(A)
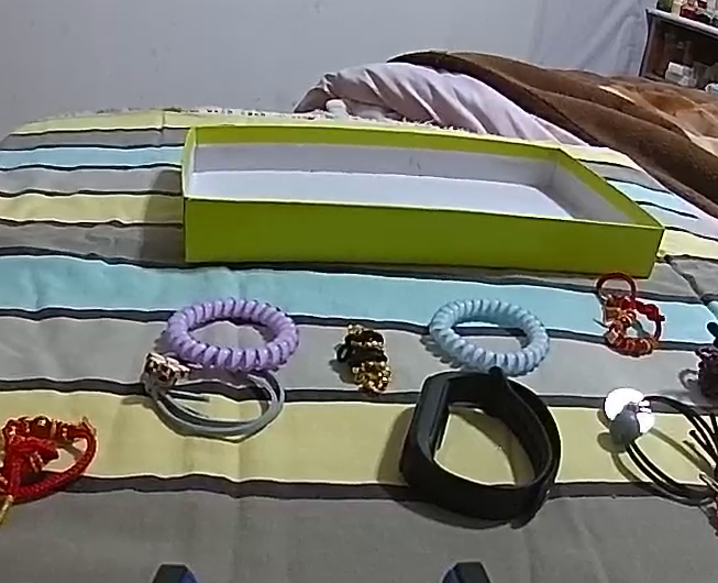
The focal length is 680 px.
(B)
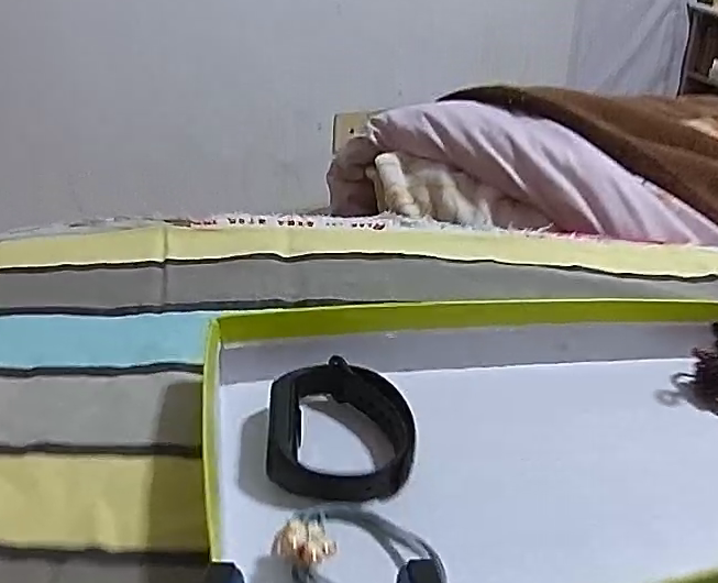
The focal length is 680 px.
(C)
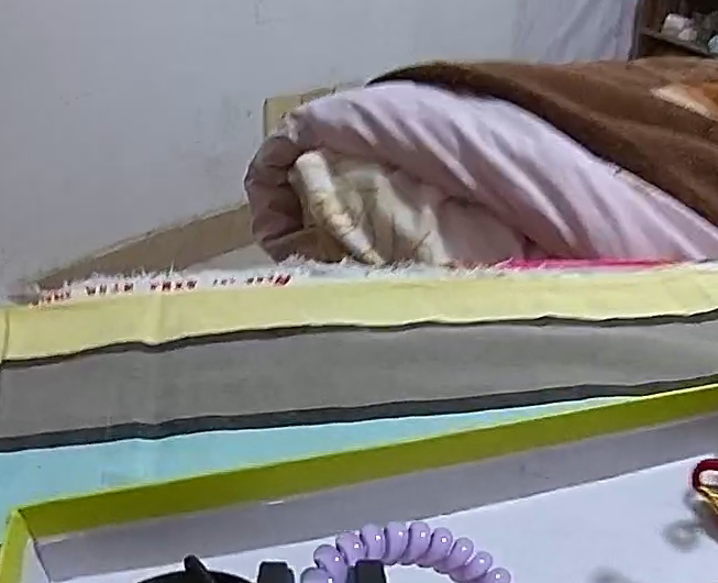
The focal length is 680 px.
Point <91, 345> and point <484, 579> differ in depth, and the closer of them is point <484, 579>.
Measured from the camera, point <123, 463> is 21.6 centimetres away.
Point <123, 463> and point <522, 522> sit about 13.5 centimetres from each other.
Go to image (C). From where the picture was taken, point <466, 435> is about 19.5 centimetres away.
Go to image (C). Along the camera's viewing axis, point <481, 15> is 160.4 centimetres out.
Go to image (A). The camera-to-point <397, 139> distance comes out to 48.0 centimetres.
